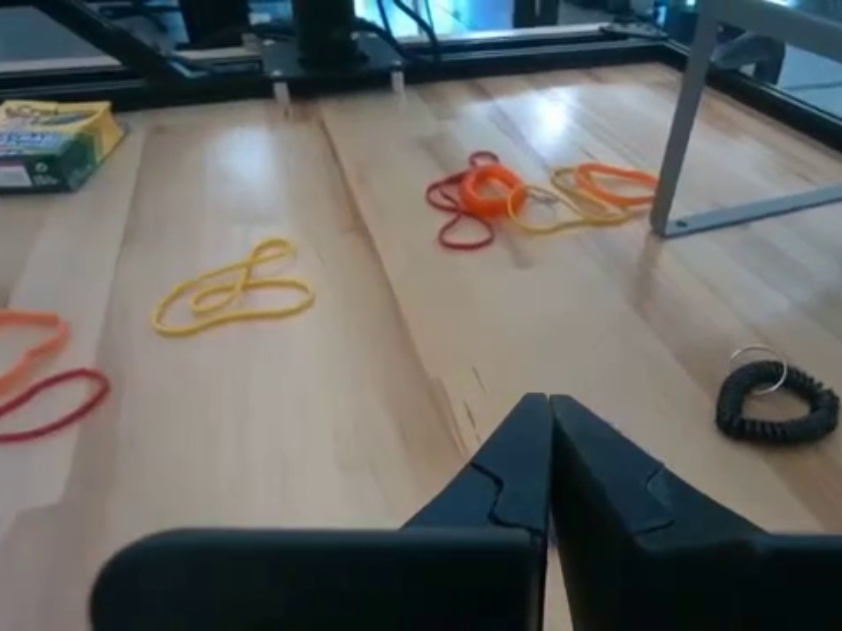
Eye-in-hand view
1. the black coil, width
~2.0 in
2. What depth would a depth sensor at the camera report for the black coil?
~8.8 in
